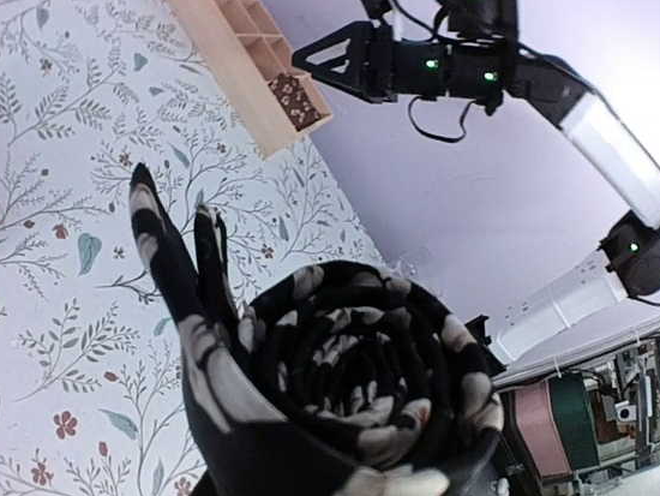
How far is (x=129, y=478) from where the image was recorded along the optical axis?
0.215m

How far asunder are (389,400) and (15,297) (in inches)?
9.38

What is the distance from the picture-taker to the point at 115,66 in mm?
335

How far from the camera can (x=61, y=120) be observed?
0.267 metres

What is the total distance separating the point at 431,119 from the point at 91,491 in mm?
645

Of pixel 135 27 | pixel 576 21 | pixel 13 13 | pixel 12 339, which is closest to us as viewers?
pixel 12 339

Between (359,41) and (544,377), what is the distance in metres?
0.754

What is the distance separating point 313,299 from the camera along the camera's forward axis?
8.7cm

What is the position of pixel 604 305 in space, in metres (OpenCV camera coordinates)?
(0.333, 0.073, 0.419)

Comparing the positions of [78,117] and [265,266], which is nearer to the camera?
[78,117]

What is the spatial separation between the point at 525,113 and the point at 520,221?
0.617 feet

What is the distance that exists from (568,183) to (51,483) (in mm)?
749

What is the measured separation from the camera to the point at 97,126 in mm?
298

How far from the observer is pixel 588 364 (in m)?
0.711

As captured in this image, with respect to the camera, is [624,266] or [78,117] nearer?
[78,117]

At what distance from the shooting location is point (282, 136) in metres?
0.483

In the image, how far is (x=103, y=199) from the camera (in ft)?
0.929

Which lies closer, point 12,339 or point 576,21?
point 12,339

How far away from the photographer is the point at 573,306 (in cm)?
44.0

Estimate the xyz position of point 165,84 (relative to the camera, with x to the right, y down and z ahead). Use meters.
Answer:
(-0.177, -0.173, 0.389)

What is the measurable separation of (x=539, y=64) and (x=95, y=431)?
0.458 m

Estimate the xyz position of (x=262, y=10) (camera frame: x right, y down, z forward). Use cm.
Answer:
(-10.5, -36.5, 55.2)

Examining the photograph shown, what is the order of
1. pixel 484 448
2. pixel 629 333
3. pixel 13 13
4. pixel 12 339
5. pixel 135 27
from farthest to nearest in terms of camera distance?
pixel 629 333, pixel 135 27, pixel 13 13, pixel 12 339, pixel 484 448
